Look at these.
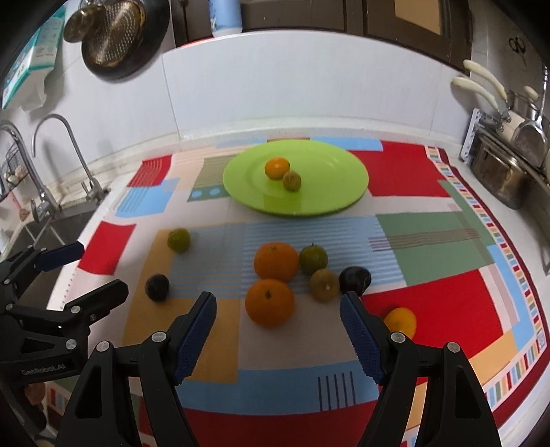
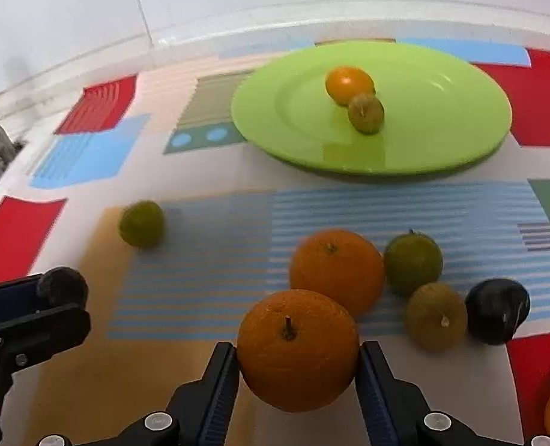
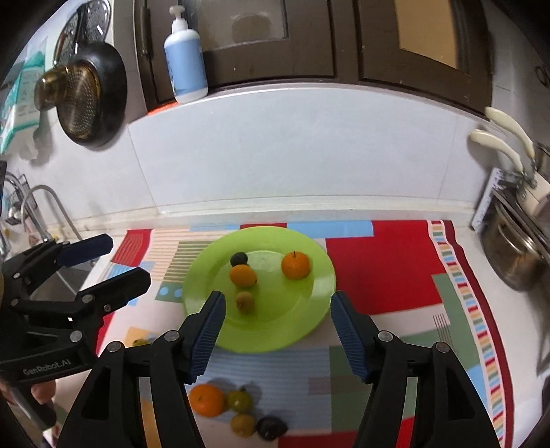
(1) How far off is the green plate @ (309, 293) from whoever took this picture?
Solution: 26.9 centimeters.
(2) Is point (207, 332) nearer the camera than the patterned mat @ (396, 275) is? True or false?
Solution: True.
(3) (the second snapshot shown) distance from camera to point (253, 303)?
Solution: 17.4 centimeters.
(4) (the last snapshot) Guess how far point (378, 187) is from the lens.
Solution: 33.6 centimeters.
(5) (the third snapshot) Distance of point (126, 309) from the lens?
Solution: 27.1 centimeters.
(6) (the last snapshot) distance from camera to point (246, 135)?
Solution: 29.2 centimeters.
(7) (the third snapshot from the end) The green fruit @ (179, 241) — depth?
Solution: 21.6 centimeters.
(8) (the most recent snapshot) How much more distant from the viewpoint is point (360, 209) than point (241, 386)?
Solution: 15.8 centimeters.
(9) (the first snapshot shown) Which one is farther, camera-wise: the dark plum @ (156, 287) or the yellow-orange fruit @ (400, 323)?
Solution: The dark plum.
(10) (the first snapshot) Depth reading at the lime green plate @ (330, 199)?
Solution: 25.8 centimeters.
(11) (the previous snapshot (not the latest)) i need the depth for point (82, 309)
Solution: 13.4 centimeters.
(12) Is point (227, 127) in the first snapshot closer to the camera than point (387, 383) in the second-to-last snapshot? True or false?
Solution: False.
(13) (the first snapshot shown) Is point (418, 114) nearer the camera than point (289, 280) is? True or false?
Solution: False.
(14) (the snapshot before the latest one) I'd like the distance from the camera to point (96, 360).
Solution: 16.4 centimeters.
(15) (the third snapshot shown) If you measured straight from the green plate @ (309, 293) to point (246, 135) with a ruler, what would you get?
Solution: 24.5 centimeters.
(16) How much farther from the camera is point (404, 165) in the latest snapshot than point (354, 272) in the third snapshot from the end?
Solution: 12.8 centimeters.
